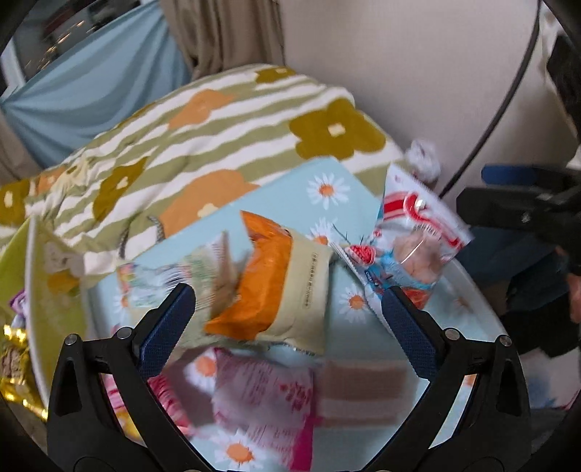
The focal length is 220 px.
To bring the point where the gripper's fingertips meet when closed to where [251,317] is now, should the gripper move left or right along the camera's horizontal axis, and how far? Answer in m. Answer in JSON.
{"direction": "left", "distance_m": 0.025}

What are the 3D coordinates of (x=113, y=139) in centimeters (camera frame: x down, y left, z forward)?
(-36.2, 74.8, 67.2)

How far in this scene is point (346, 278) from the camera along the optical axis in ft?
0.695

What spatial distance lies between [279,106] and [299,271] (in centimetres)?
68.1

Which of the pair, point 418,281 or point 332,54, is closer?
point 418,281

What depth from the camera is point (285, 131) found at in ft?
1.988

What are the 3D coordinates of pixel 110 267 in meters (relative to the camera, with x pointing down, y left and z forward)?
(0.107, 0.449, 0.417)

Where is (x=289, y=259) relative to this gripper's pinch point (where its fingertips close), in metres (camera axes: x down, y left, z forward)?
(-0.010, 0.000, 0.026)

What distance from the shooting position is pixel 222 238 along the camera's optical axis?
179mm

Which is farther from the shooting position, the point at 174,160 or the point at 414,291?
the point at 174,160

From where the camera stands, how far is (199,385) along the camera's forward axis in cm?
16.0

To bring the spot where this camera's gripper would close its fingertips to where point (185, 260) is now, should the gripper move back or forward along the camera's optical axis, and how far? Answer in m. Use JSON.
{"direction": "forward", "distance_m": 0.025}

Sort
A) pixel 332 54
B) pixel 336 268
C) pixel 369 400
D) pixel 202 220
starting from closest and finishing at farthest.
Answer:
pixel 369 400
pixel 336 268
pixel 202 220
pixel 332 54

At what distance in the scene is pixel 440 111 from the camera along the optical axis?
1.700 feet

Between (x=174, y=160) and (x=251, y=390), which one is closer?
(x=251, y=390)

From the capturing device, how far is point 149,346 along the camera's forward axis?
0.198 feet

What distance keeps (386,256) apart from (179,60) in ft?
4.742

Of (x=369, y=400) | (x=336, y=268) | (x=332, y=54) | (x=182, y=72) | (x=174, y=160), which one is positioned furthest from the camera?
(x=182, y=72)

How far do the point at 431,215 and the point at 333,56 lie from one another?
37.58 inches

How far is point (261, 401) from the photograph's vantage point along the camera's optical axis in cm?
12.6

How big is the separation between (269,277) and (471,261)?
453mm

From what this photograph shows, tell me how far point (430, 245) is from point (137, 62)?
1491mm

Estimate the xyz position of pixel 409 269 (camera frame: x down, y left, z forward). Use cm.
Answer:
(3.4, -9.1, 15.1)

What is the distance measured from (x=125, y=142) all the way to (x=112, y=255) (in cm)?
50.9

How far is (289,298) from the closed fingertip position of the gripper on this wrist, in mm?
22

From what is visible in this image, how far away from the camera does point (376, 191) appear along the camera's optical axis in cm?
50.7

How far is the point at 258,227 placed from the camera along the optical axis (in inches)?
6.78
